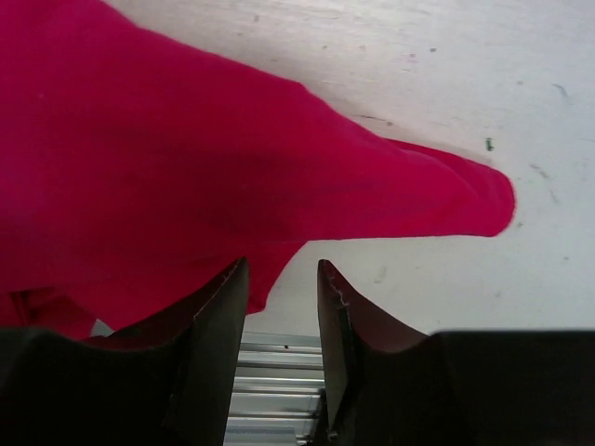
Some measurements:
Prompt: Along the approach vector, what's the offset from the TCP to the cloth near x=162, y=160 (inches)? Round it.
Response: 2 in.

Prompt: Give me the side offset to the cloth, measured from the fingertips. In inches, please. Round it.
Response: Left 2 in.

